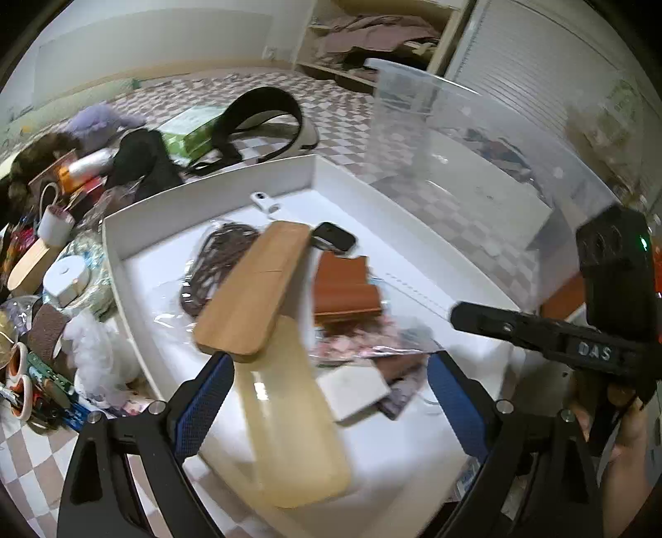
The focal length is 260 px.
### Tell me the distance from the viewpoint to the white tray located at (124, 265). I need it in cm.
It's 17.9 cm away.

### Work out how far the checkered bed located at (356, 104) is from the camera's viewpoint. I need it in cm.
Approximately 77.0 cm.

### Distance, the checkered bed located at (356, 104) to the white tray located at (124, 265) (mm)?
Roughly 927 mm in a straight line.

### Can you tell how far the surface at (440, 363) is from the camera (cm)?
Roughly 9.5 cm.

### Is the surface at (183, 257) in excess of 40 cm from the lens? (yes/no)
No.

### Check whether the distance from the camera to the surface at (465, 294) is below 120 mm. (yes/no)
No.

